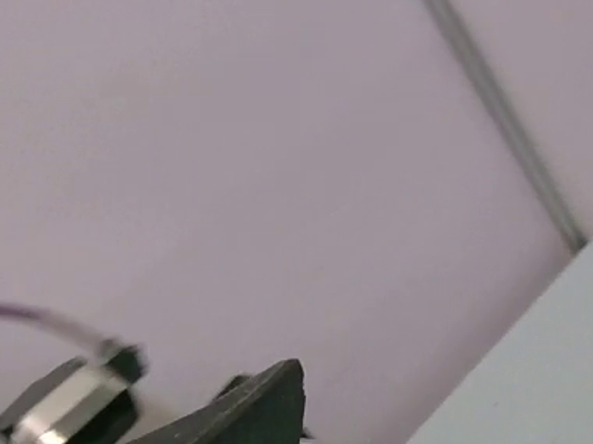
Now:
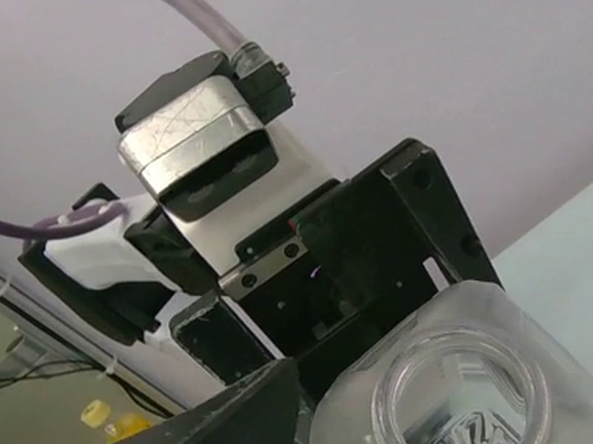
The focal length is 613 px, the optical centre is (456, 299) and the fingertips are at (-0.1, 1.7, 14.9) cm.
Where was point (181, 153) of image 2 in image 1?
[68, 421]
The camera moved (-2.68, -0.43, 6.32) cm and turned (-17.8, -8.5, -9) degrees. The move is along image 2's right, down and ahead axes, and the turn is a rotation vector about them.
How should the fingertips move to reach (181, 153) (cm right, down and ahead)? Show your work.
Same point in image 1: (68, 421)
Lens distortion: small, but there's too little parallax to triangulate reliably
Estimated depth ≈ 20.2 cm
Right of the camera = (x - centre x) * depth / focal length = (181 - 456) * 20.2 / 613 = -9.1 cm
Down from the camera = (y - centre y) * depth / focal length = (153 - 299) * 20.2 / 613 = -4.8 cm
Offset = (right, down, depth) - fingertips = (-9.1, -4.8, 20.2) - (-0.1, 1.7, 14.9) = (-9.0, -6.5, 5.3) cm
Between the fingers? no
